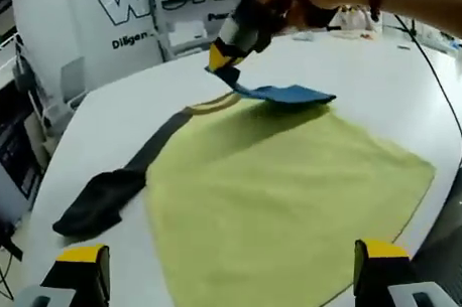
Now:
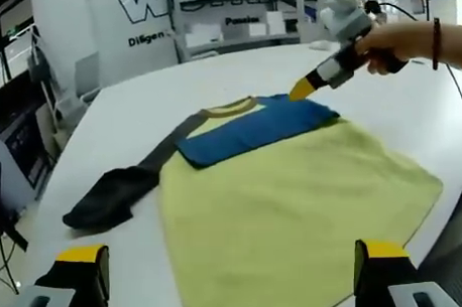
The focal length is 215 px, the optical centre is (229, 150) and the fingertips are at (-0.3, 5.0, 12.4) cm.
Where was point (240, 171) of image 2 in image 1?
[229, 168]
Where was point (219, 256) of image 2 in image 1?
[210, 255]
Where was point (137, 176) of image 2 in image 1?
[124, 179]
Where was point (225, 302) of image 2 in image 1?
[219, 301]
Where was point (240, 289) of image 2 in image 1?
[234, 287]
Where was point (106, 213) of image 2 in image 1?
[95, 219]
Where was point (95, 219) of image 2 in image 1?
[84, 226]
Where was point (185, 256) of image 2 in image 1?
[175, 256]
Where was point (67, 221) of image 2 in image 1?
[57, 230]
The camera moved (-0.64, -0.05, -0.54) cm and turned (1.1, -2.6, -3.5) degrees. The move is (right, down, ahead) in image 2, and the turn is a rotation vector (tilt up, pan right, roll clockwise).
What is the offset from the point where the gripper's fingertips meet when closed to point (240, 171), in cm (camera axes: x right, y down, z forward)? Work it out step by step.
Match in image 1: (229, 168)
Lens distortion: small
With the camera's turn undone = (229, 168) rotated by (-1.1, 2.6, 3.5) degrees = (238, 172)
Shift in x = 238 - 240 = -2 px, too small to triangulate
Depth by eye ≈ 29.7 cm
Right of the camera = (x - centre x) × depth / focal length = (240 - 229) × 29.7 / 215 = 1.5 cm
Down from the camera = (y - centre y) × depth / focal length = (171 - 150) × 29.7 / 215 = 2.9 cm
Offset = (right, down, depth) - fingertips = (1.5, 2.9, 29.7) - (-0.3, 5.0, 12.4) = (1.8, -2.1, 17.3) cm
Between the fingers? no
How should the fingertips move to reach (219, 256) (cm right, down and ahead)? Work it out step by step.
Match in image 1: (210, 255)
Lens distortion: too large to triangulate
Depth by eye ≈ 19.7 cm
Right of the camera ≈ -1.1 cm
Down from the camera ≈ 10.7 cm
Offset = (right, down, depth) - fingertips = (-1.1, 10.7, 19.7) - (-0.3, 5.0, 12.4) = (-0.8, 5.7, 7.3) cm
Between the fingers? no
